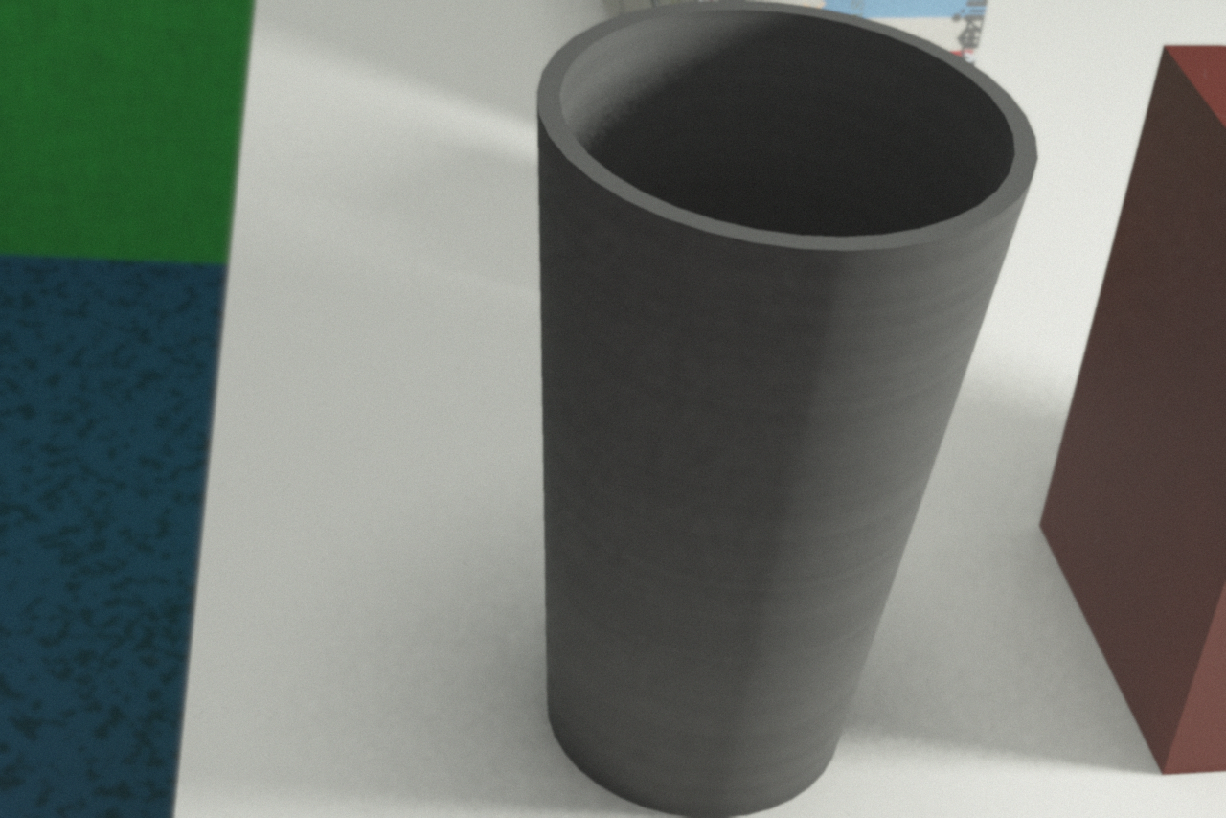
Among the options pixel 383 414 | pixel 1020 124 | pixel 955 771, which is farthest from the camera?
pixel 383 414

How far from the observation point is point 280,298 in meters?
0.451

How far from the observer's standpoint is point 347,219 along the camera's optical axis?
1.560ft

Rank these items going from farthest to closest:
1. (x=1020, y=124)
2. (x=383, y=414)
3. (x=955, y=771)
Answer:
(x=383, y=414) > (x=955, y=771) > (x=1020, y=124)

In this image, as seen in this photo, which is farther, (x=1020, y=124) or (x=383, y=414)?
(x=383, y=414)

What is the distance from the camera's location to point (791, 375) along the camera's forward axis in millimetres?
294

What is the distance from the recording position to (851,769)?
14.27 inches

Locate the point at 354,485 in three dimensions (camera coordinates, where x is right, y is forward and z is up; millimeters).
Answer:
(-44, 407, -13)

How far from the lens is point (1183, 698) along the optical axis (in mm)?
360

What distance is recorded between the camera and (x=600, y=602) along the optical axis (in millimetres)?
331

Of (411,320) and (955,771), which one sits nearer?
(955,771)

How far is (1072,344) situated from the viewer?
1.523 ft

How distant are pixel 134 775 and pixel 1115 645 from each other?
1.946 feet

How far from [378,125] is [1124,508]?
0.199 metres

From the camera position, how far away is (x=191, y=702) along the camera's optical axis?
1.182 feet

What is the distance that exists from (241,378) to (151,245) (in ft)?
2.558

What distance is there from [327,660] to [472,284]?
0.112m

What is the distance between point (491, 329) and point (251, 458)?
6.0cm

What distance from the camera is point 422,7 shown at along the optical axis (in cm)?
55.4

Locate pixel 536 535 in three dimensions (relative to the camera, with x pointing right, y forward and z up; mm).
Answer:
(-13, 401, -21)

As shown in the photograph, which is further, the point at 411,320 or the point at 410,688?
the point at 411,320

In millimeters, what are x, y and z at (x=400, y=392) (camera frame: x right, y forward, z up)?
(-38, 430, 3)

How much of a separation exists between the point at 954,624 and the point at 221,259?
0.849 meters
